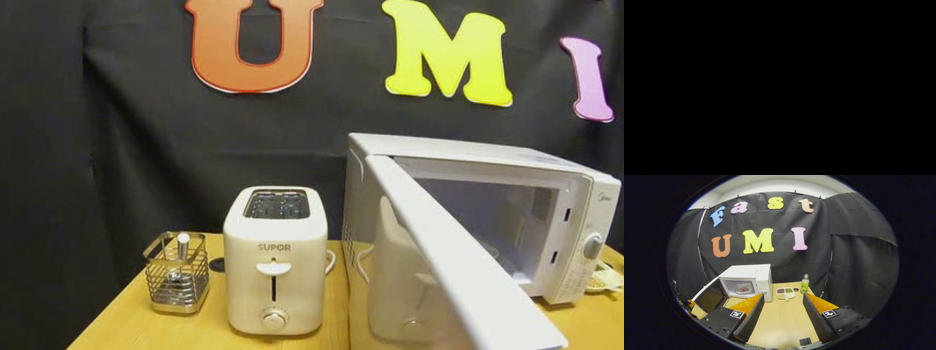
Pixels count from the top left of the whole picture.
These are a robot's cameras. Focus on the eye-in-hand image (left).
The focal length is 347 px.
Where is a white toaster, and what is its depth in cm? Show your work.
Position in the image: (276, 259)
Edge pixels: (223, 261), (332, 261)
Span in pixels = 332 - 223 = 109 px
Real span: about 12.6 cm
Depth = focal length * real span / span in pixels = 347 * 12.6 / 109 = 40.1 cm
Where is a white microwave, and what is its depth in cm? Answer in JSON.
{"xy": [573, 199], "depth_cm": 38.6}
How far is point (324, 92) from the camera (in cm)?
74.1
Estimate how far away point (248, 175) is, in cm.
77.7
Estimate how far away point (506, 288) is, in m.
0.114
